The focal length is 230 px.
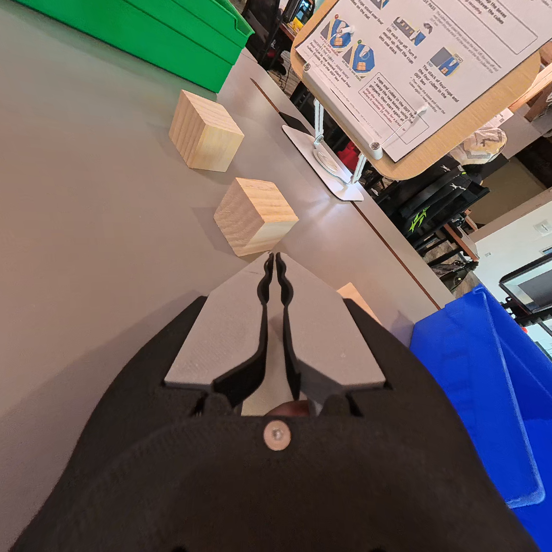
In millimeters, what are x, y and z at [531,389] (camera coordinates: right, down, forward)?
(346, 154, 314)

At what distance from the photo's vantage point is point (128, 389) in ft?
0.203

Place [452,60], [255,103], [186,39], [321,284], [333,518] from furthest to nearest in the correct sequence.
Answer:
1. [255,103]
2. [452,60]
3. [186,39]
4. [321,284]
5. [333,518]

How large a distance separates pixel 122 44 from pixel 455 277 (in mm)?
2367

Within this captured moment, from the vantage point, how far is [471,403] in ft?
0.560

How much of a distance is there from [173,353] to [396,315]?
0.349m

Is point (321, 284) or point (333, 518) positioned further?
point (321, 284)

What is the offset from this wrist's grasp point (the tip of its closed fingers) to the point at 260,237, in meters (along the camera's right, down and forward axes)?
(-0.014, -0.021, 0.057)

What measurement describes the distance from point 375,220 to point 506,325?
323 mm

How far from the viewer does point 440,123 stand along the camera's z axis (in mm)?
359

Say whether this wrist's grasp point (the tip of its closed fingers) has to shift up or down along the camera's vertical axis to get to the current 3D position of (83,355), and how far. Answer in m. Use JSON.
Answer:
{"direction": "down", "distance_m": 0.055}

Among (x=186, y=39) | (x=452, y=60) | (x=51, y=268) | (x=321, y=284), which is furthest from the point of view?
(x=452, y=60)

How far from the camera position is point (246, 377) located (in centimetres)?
6.9

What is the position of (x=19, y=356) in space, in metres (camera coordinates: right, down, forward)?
(-0.117, 0.037, 0.106)

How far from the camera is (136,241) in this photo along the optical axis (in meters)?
0.170

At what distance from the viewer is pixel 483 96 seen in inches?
13.34

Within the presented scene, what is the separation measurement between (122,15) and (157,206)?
0.268 m

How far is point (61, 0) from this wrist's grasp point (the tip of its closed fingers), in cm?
36.7

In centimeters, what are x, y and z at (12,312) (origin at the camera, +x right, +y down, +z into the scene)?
(-12.8, 1.8, 11.2)

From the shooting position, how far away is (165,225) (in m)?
0.193

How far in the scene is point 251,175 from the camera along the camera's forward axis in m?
0.323

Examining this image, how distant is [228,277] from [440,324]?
0.935 ft

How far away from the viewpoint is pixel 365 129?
384mm

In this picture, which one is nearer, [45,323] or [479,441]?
[45,323]

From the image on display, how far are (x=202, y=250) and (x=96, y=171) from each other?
0.328 feet

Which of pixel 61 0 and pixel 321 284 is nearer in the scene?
pixel 321 284

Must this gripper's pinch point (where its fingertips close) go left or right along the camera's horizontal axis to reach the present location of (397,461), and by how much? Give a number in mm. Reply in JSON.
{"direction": "right", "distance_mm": 25}
